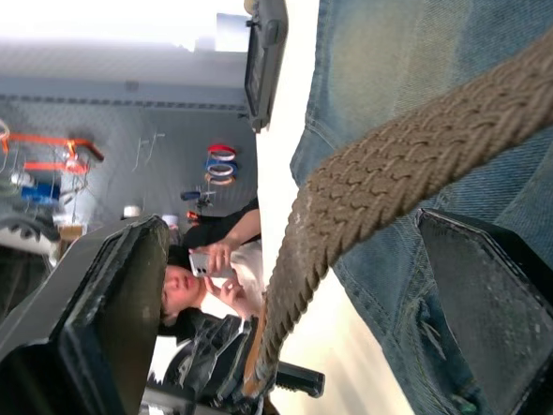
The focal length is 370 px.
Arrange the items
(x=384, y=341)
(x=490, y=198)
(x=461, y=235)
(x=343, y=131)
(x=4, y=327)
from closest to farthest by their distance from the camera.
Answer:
(x=4, y=327)
(x=461, y=235)
(x=490, y=198)
(x=384, y=341)
(x=343, y=131)

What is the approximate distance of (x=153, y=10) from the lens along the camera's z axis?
30.39 inches

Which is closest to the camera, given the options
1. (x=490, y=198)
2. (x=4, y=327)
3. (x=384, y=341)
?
(x=4, y=327)

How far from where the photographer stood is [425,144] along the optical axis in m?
0.076

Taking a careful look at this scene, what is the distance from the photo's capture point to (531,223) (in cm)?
12.3

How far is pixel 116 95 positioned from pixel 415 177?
1.076m

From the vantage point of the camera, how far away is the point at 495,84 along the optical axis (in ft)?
0.249

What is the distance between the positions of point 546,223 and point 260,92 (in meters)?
0.525

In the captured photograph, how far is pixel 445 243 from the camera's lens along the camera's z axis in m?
0.088

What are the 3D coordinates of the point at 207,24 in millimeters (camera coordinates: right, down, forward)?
(-152, -404, 805)

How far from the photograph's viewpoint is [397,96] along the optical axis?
0.776ft

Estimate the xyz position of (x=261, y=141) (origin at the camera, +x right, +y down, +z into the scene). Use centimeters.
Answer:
(-3.2, -14.4, 80.6)

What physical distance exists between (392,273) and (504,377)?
0.554ft

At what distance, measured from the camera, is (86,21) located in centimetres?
80.3

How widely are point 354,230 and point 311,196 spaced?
0.017 m

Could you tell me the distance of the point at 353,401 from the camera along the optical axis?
0.296 m

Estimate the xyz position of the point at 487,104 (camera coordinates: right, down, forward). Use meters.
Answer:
(0.042, -0.021, 0.073)

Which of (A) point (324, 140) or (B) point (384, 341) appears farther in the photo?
(A) point (324, 140)

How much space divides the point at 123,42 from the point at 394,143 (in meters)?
0.936

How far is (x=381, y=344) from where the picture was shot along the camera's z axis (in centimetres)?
24.5

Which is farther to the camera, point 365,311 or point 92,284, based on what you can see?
point 365,311

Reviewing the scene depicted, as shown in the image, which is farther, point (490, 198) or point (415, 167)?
point (490, 198)

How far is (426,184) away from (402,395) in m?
0.201
